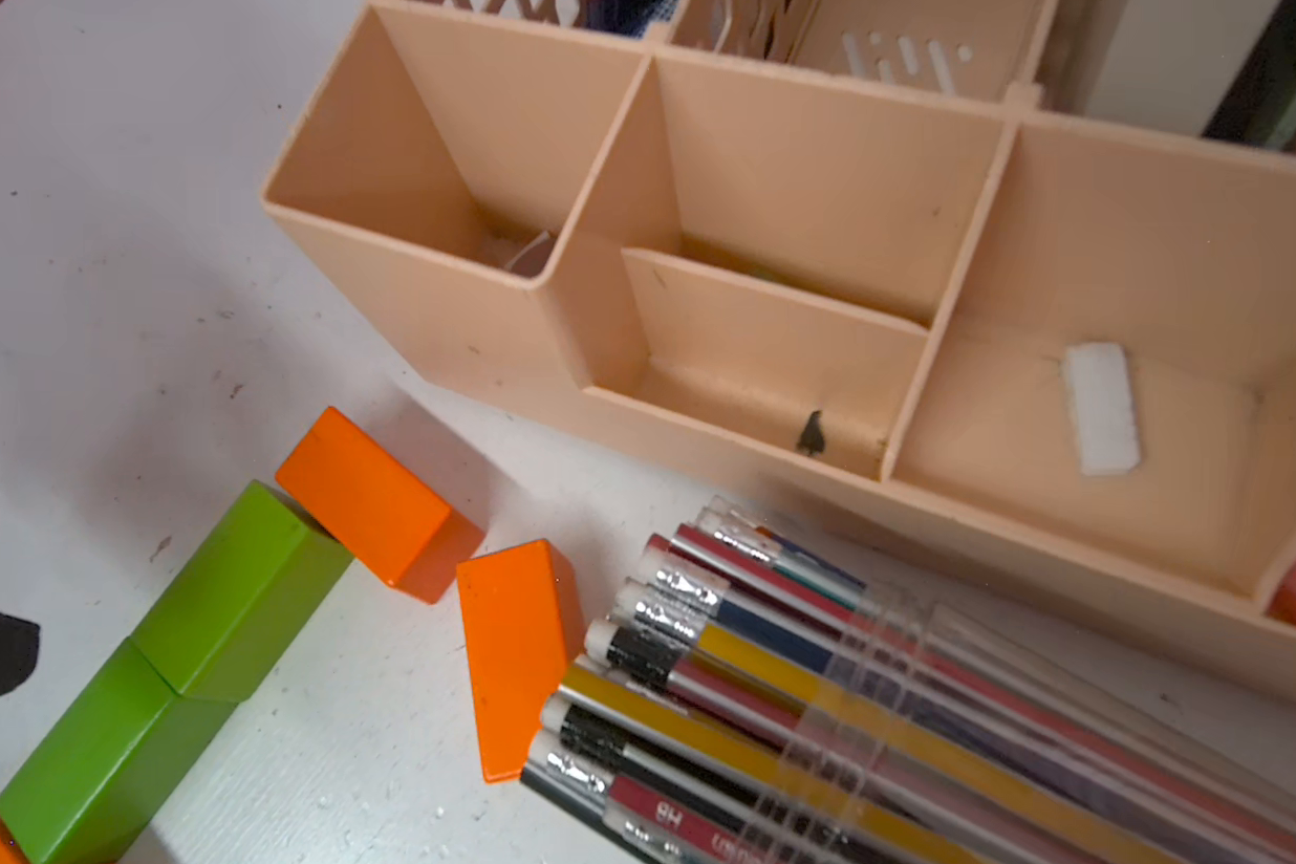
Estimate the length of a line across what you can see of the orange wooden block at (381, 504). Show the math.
Physical span ~ 2.9 cm
Endpoints: (346, 547), (409, 472)
Span in the image = sqrt((409 - 346)**2 + (547 - 472)**2) = 98 px
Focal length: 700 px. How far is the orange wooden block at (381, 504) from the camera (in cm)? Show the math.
Depth = focal length * physical span / span in the image = 700 * 2.9 / 98 = 20.7 cm
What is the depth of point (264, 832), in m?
0.229
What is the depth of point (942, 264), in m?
0.185
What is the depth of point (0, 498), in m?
0.288
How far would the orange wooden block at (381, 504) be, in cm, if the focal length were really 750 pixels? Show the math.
Depth = focal length * physical span / span in the image = 750 * 2.9 / 98 = 22.2 cm
